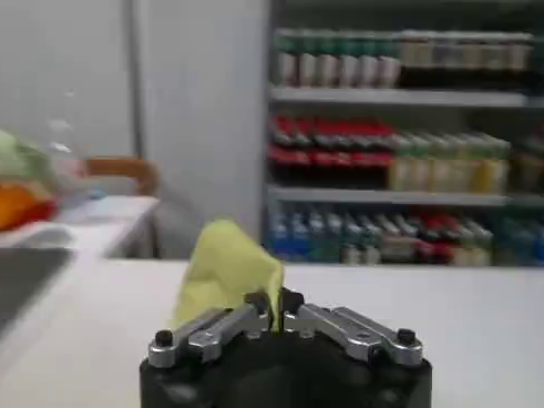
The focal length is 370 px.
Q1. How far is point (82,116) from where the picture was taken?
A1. 1.84 meters.

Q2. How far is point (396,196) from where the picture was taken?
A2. 1.38 meters.

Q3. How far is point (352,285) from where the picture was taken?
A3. 0.61 meters.

